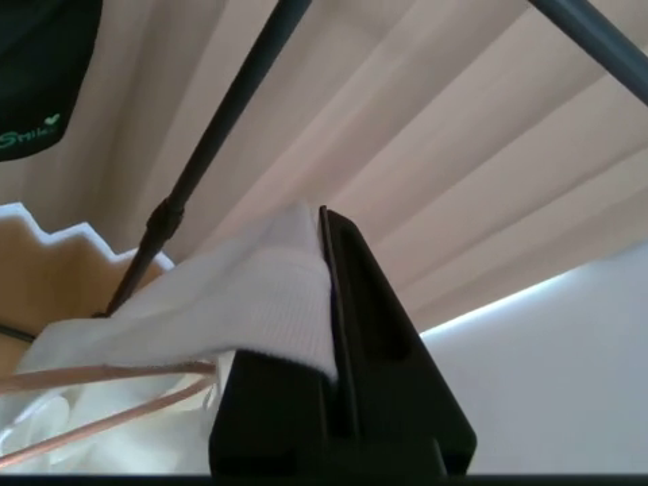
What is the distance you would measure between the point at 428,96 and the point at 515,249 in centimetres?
48.9

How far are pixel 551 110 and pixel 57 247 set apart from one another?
3.922 ft

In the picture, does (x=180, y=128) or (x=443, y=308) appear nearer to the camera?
(x=180, y=128)

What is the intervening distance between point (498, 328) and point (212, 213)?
31.99 inches

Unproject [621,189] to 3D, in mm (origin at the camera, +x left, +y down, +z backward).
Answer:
(-572, -103, -909)

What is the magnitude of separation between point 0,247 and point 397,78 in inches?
40.99

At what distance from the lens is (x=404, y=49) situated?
72.4 centimetres

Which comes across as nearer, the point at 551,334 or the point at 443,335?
the point at 551,334

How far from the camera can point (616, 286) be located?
1021mm

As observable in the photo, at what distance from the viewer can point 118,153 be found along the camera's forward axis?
956mm

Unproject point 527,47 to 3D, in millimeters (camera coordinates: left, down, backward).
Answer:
(-305, -295, -697)

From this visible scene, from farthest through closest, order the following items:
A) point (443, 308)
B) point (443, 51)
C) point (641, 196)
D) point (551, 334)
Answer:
point (443, 308)
point (551, 334)
point (641, 196)
point (443, 51)

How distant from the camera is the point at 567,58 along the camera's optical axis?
0.704 m

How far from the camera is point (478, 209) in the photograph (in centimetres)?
100.8

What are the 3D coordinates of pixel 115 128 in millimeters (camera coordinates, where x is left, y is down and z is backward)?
(456, -249, -916)

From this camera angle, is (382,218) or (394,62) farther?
(382,218)

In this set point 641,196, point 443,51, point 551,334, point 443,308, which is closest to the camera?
point 443,51

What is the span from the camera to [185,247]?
3.933 feet

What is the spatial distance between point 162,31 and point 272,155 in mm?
307

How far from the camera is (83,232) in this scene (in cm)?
120.2

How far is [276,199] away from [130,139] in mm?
348

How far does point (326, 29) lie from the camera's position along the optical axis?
2.354ft

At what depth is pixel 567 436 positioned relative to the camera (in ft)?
3.188
